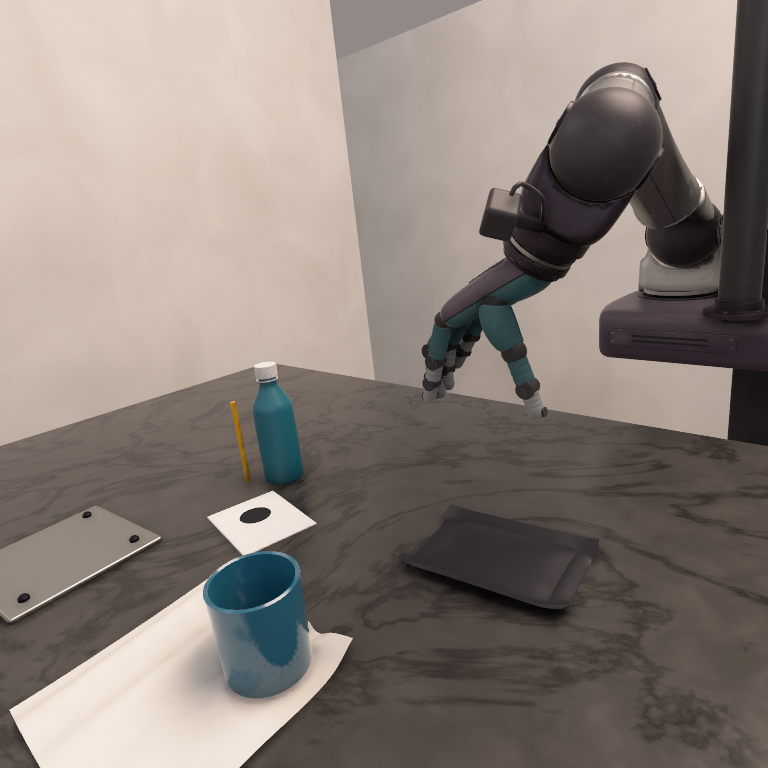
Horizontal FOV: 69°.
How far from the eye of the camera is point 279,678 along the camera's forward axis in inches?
17.73

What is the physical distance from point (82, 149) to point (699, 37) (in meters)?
2.164

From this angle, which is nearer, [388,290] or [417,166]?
[417,166]

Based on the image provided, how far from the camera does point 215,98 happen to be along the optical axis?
2.068 m

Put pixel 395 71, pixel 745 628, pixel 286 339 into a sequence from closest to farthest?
pixel 745 628 < pixel 286 339 < pixel 395 71

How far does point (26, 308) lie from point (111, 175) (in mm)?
518

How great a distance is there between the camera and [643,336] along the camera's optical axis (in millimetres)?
863

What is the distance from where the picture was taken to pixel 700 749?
37.5 centimetres

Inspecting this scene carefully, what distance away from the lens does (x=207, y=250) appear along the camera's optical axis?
6.955 ft

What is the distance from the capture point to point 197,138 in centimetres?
203.7

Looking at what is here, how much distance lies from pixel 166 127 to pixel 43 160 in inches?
17.15

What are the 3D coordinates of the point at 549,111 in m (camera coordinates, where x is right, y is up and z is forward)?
(0.724, 1.192, 2.419)

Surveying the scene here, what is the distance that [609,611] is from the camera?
19.96 inches

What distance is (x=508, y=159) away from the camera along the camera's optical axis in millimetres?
2612

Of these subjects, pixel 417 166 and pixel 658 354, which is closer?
pixel 658 354

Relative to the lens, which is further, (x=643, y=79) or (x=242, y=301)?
(x=242, y=301)

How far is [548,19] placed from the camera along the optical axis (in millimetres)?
2314

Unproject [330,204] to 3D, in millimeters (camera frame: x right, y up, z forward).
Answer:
(-244, 819, 2523)

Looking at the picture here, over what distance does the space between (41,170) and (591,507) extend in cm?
184.2

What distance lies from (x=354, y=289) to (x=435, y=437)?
6.082 ft

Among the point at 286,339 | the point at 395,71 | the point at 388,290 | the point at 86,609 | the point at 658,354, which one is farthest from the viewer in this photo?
the point at 388,290

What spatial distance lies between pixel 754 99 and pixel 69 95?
185.9 centimetres

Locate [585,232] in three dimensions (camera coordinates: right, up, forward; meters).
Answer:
(0.153, 0.115, 0.420)
